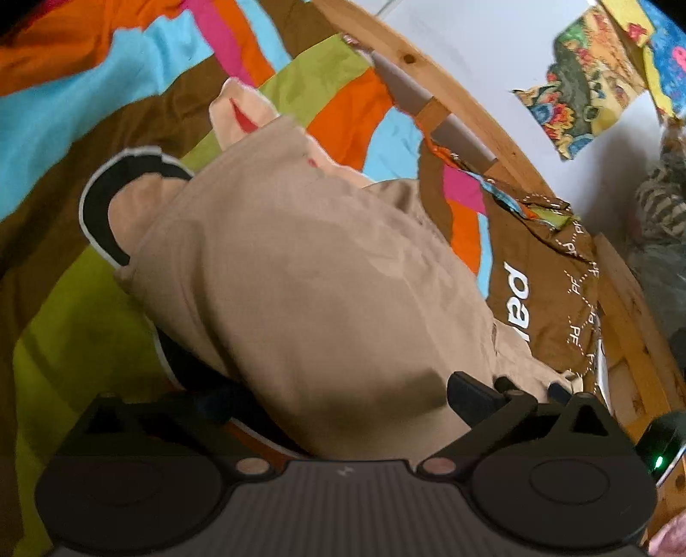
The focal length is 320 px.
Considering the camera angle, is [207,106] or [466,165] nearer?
[207,106]

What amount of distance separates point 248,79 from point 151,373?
0.955ft

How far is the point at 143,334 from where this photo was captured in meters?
0.13

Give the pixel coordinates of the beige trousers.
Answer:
[308,274]

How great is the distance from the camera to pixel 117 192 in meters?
0.15

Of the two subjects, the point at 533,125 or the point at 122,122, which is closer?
the point at 122,122

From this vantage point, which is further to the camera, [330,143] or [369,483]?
[330,143]

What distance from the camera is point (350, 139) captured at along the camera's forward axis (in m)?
0.39

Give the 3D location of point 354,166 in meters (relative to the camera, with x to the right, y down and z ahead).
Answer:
(0.006, -0.158, 0.366)

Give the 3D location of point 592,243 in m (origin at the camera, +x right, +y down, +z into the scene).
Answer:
(0.648, -0.142, 0.664)

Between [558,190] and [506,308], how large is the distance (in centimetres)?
47.0

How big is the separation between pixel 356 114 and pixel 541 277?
16.59 inches

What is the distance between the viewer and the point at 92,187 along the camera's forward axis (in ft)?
0.44

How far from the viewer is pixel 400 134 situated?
0.47 meters

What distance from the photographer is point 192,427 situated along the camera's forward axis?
2.85 inches

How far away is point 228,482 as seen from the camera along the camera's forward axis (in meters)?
0.05

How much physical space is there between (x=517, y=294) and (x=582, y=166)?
1.567 feet

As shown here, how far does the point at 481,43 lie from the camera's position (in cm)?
45.4
